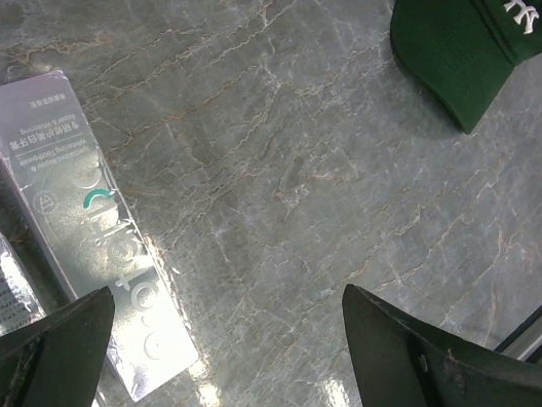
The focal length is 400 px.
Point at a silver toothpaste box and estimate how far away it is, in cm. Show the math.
Pixel: (33, 121)
Edge pixels: (14, 82), (159, 385)
Size in pixels = √((159 - 14)² + (385 - 82)²) = 336 px
Real size ≈ 16.7 cm
Distance from the camera = focal length · real size / size in pixels = 400 · 16.7 / 336 = 19.9 cm
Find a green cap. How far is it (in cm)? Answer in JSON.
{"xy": [464, 45], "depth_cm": 33.9}
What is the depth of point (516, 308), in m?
0.46
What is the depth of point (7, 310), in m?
0.18
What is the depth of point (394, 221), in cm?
35.6
